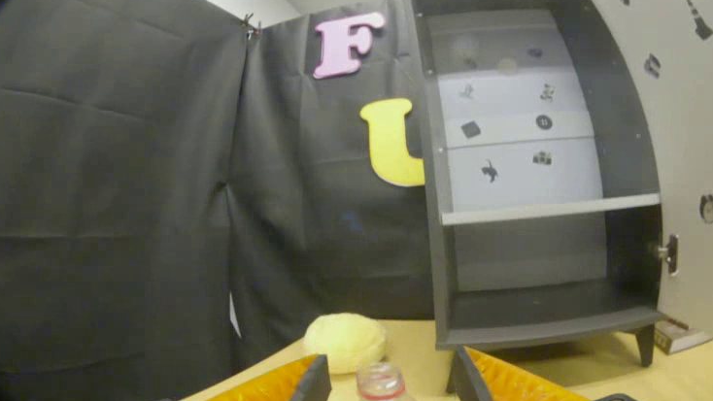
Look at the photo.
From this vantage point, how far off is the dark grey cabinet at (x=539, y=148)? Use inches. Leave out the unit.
24.8
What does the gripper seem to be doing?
It seems to be reaching for or holding a clear bottle on the table.
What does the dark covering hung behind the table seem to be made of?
Black fabric
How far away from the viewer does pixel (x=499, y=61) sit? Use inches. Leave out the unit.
26.6
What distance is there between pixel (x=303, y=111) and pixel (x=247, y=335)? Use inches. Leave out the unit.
37.5
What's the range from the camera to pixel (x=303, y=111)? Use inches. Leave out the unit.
41.7
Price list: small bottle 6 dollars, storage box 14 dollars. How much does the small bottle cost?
6 dollars
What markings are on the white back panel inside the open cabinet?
Small dark pictures, including a camera
